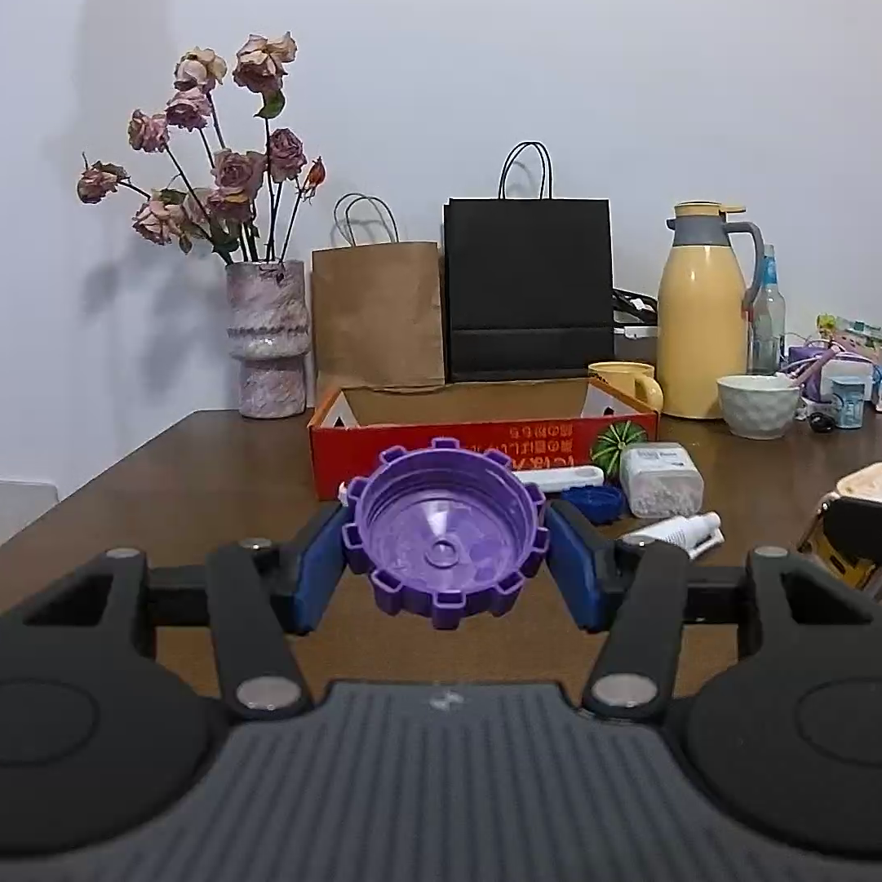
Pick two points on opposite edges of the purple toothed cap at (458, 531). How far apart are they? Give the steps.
Physical size ≈ 4.8 cm
Opposite edges: (345, 553), (543, 515)
Size in pixels = √((543 − 345)² + (553 − 515)²) = 202 px
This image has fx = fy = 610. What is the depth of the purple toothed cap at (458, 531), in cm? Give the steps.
Distance = focal length × physical size / size in pixels = 610 × 4.8 / 202 = 14.5 cm
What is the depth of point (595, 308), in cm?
90.8
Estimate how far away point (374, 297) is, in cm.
93.9
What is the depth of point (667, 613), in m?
0.077
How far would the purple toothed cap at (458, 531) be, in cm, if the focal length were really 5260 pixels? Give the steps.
Distance = focal length × physical size / size in pixels = 5260 × 4.8 / 202 = 125.0 cm
